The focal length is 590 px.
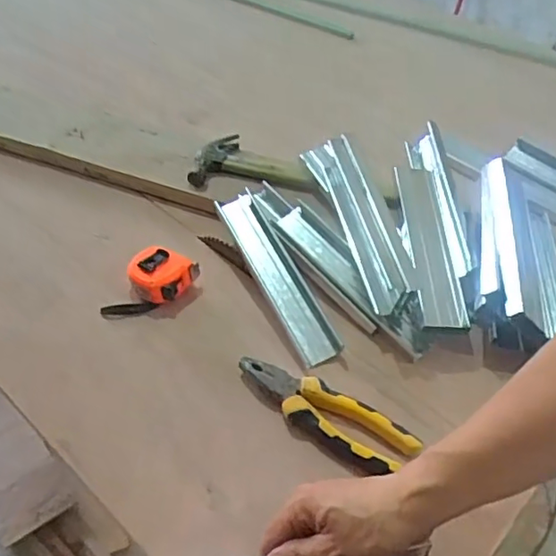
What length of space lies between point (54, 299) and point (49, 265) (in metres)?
0.056

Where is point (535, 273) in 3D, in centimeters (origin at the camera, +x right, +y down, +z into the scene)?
(31.0, -0.6, 70.6)

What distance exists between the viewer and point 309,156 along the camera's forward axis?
0.770m

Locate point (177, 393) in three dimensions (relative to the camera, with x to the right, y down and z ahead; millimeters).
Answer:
(-103, 119, 603)

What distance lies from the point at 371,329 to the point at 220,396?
0.183m

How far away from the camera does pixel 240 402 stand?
1.961 ft

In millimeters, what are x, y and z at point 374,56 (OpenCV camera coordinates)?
(190, -432, 1146)

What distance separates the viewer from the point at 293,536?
1.454 ft

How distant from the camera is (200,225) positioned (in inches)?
29.73

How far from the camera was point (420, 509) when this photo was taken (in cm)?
40.7

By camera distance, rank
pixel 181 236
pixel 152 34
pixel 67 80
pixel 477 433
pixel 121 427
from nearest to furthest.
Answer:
1. pixel 477 433
2. pixel 121 427
3. pixel 181 236
4. pixel 67 80
5. pixel 152 34

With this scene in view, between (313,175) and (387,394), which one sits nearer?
(387,394)

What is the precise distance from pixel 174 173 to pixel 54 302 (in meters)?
0.239

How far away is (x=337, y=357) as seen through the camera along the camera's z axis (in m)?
0.632

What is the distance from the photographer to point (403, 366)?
0.634 m

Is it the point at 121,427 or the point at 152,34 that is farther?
the point at 152,34

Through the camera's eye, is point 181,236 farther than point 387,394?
Yes

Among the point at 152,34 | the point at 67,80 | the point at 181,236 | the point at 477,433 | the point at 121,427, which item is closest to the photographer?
the point at 477,433

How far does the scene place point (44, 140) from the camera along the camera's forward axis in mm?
829

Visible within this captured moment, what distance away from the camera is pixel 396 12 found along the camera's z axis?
3.882ft

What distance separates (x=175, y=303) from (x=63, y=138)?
1.099 ft

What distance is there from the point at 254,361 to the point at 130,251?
0.233 m

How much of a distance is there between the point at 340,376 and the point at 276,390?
0.075 m
